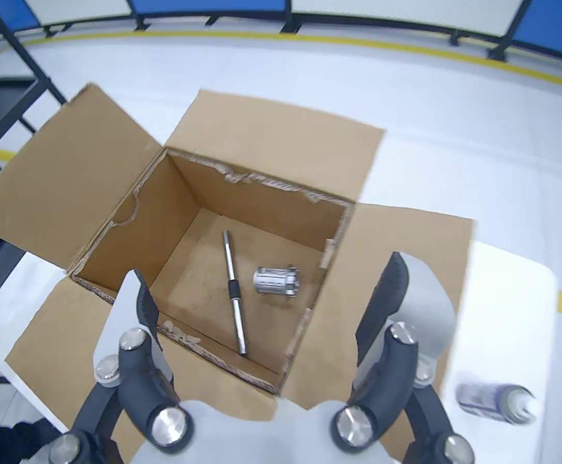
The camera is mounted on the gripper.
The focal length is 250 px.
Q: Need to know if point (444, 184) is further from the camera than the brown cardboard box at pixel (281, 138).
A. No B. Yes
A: B. Yes
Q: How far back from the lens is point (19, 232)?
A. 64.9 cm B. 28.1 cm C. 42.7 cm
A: B. 28.1 cm
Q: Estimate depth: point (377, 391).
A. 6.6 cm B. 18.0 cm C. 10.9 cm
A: A. 6.6 cm
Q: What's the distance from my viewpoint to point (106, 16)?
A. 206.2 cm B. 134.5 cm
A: A. 206.2 cm
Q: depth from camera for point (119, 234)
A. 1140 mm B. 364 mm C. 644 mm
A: B. 364 mm
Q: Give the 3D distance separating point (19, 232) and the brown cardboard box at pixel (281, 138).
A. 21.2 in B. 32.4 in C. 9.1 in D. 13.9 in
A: D. 13.9 in
